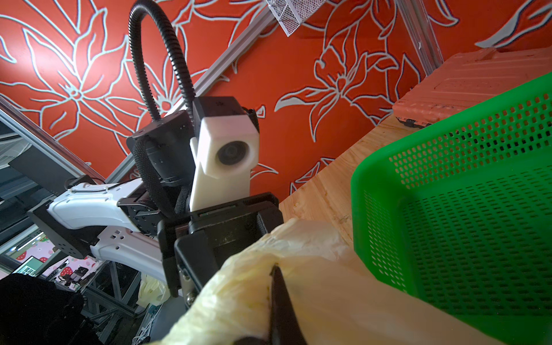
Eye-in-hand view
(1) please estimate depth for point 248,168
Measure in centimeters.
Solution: Approx. 13.7 cm
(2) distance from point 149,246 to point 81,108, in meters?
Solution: Approx. 0.498 m
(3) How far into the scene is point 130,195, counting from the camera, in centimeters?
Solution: Approx. 27.1 cm
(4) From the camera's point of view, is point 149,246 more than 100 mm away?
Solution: Yes
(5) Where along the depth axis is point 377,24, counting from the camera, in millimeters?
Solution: Approx. 553 mm
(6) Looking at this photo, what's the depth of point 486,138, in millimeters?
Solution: Approx. 286 mm
